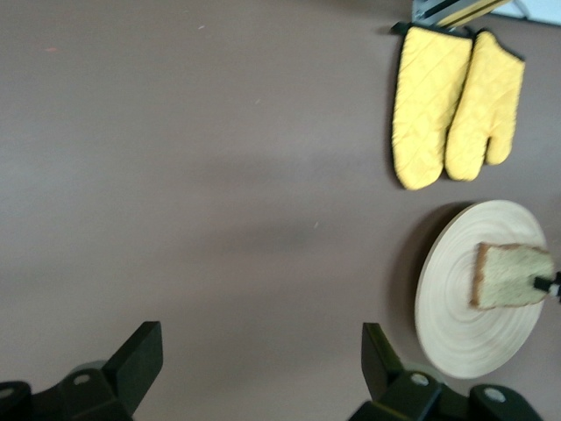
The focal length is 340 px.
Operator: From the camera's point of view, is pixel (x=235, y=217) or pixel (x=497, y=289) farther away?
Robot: Pixel (x=497, y=289) is more distant.
